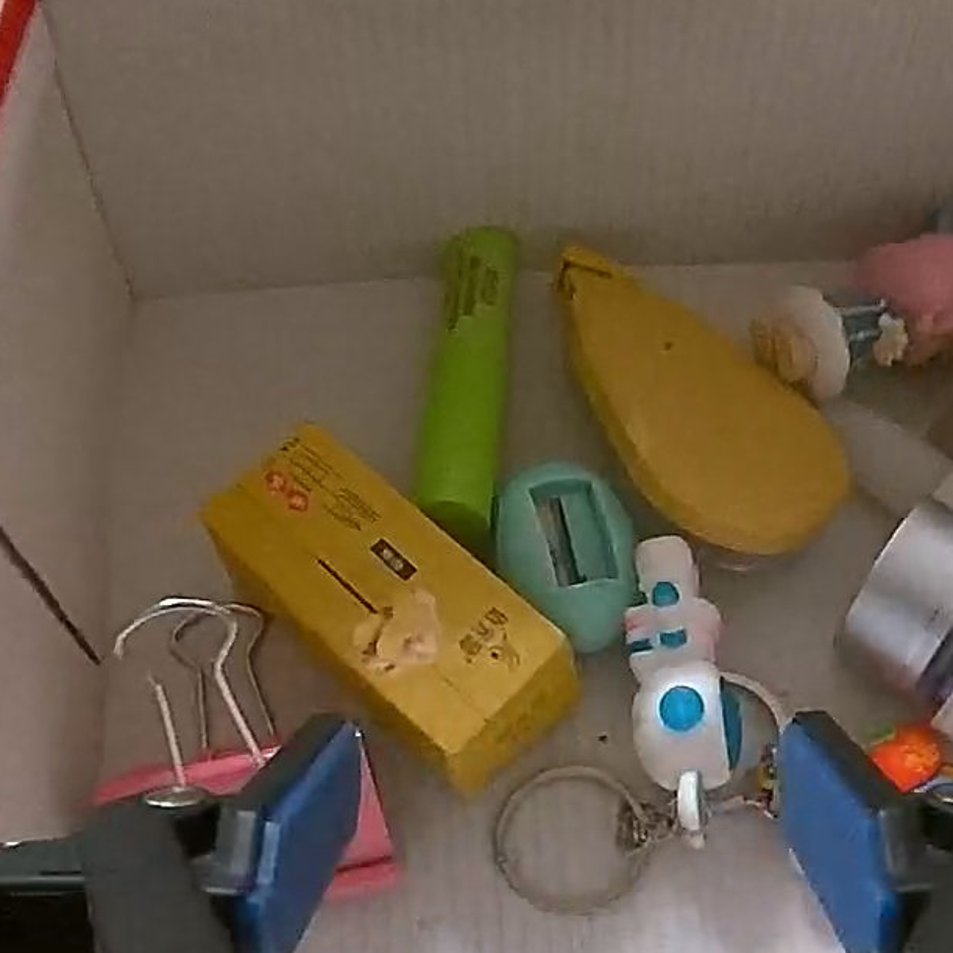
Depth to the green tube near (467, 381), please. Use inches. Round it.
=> 10
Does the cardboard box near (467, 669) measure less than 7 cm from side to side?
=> Yes
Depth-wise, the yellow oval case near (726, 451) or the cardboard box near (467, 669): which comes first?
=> cardboard box
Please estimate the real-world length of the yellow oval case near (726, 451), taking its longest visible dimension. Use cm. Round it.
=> 7
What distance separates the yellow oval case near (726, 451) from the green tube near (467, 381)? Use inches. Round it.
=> 2
